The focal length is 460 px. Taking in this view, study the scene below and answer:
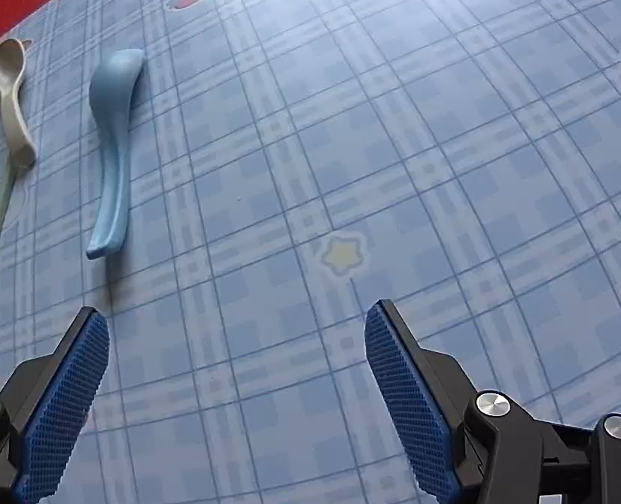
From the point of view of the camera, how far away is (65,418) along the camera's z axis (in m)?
0.082

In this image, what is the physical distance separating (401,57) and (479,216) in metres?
0.084

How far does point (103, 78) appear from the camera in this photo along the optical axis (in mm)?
226

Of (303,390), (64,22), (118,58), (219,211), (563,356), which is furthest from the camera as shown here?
(64,22)

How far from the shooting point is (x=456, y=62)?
0.608 ft

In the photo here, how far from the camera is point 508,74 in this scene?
0.175 m

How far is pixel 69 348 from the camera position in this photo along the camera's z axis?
90 millimetres

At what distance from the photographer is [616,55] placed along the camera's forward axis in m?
0.161

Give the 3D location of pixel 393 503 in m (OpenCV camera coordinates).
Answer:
(0.029, 0.081, 0.134)

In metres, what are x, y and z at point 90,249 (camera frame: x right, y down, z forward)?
(-0.094, 0.000, 0.185)

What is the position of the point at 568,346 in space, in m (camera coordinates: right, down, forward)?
(0.086, 0.033, 0.135)

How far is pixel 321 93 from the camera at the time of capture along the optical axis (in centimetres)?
20.0

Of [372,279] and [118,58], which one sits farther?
[118,58]

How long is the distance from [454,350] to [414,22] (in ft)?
0.491

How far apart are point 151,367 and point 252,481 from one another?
0.202 ft

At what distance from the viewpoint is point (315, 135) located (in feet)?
0.632

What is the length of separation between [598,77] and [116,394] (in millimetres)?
243

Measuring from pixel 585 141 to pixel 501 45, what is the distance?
0.059 m

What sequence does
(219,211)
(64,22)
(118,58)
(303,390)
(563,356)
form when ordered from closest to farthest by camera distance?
(563,356) → (303,390) → (219,211) → (118,58) → (64,22)

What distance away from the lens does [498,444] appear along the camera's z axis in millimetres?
72

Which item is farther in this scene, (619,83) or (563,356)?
(619,83)

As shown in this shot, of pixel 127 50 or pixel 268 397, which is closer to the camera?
pixel 268 397

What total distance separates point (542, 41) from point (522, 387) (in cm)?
14.4
